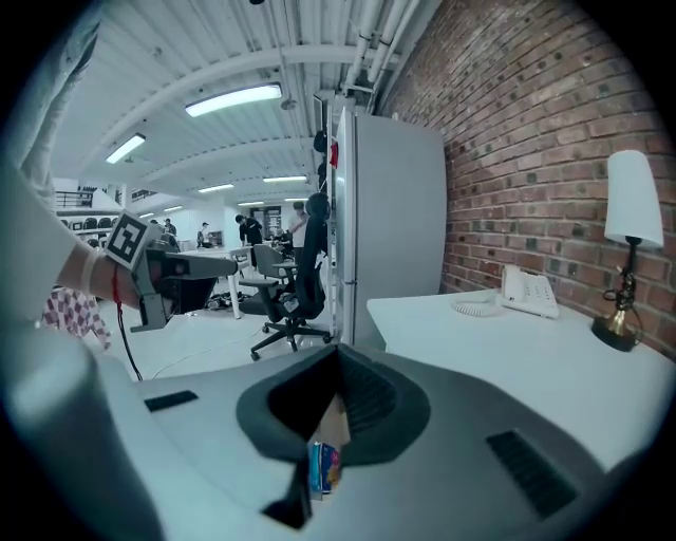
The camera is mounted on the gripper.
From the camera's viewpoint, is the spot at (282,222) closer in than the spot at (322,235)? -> nope
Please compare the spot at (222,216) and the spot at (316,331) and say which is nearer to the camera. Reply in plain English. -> The spot at (316,331), it seems.
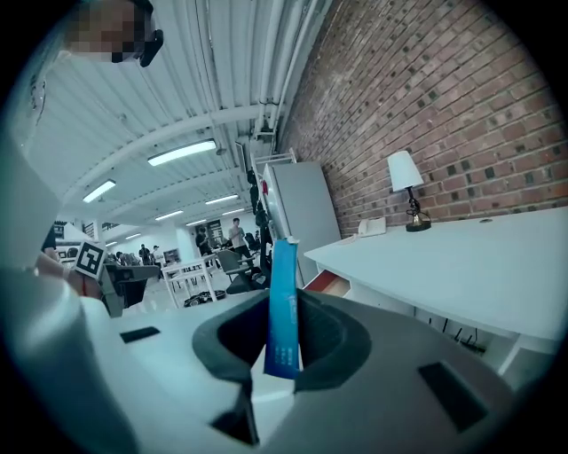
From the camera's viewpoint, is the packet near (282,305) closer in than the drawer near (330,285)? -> yep
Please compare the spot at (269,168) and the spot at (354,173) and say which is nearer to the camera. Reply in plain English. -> The spot at (354,173), it seems.
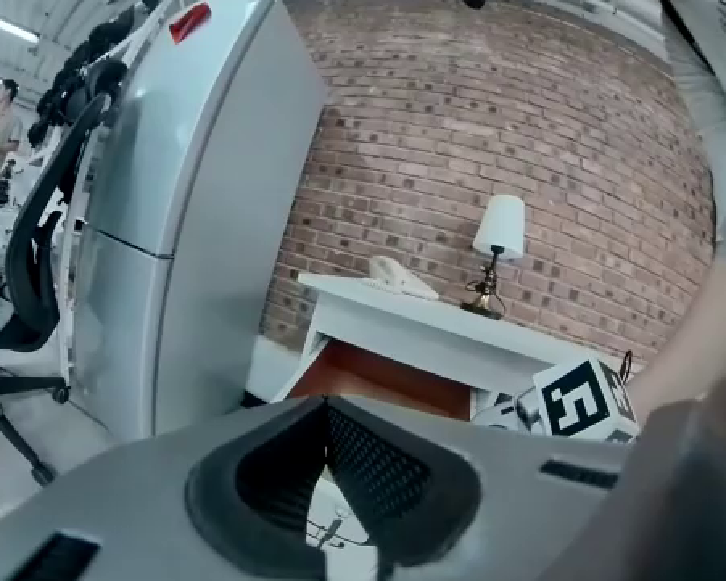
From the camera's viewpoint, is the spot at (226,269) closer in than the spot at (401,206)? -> yep
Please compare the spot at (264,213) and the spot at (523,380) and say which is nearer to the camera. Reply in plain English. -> The spot at (523,380), it seems.
